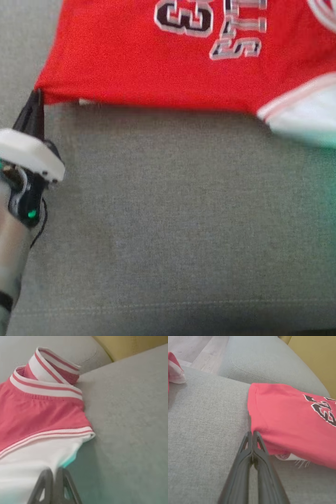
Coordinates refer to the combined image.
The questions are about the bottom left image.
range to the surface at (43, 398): 23cm
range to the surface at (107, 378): 30cm
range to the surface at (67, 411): 22cm
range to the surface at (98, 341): 67cm
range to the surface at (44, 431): 19cm
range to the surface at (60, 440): 17cm
